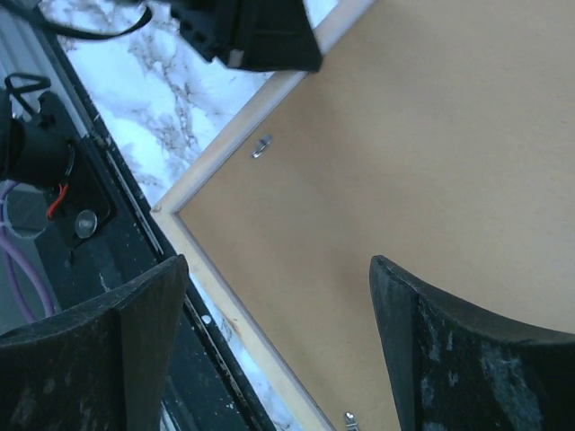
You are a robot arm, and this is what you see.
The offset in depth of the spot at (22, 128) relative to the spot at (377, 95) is 8.5 centimeters.
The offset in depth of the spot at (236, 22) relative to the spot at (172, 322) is 6.0 centimeters.
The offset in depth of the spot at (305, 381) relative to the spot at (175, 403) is -5.5 centimeters.
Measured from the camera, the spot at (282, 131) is 27.5 centimeters away.
